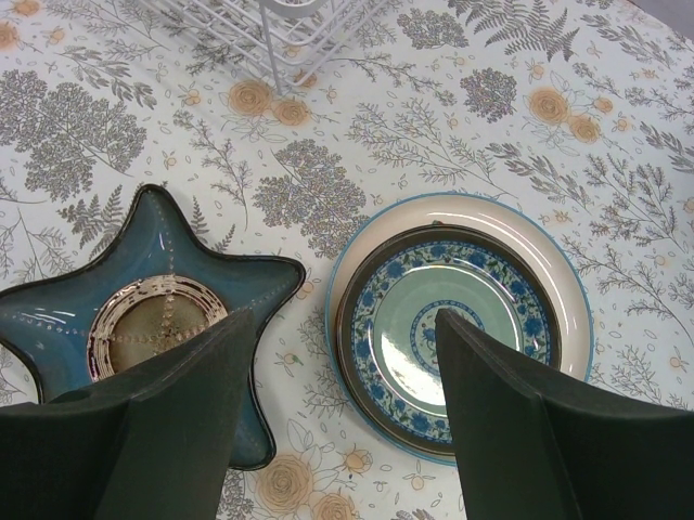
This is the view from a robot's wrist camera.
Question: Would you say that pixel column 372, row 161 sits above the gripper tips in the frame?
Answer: Yes.

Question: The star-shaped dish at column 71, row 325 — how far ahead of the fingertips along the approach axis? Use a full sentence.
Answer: Only counting the approach direction, the star-shaped dish at column 71, row 325 is forward of the fingertip plane by 8.2 cm.

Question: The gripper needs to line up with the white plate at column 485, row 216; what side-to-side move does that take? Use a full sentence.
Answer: To be in line with the white plate at column 485, row 216, the fingertips should slide 11.3 cm to the right.

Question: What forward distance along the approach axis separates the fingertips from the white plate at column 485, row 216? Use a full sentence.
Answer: For the fingertips to be even with the white plate at column 485, row 216, the arm must advance 17.3 cm.

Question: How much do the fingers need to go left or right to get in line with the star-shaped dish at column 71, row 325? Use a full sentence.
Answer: Measured left/right from the fingertips, the star-shaped dish at column 71, row 325 sits 20.1 cm to the left.

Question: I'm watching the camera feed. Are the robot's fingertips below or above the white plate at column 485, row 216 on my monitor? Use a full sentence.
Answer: The robot's fingertips appear below the white plate at column 485, row 216 in the image.

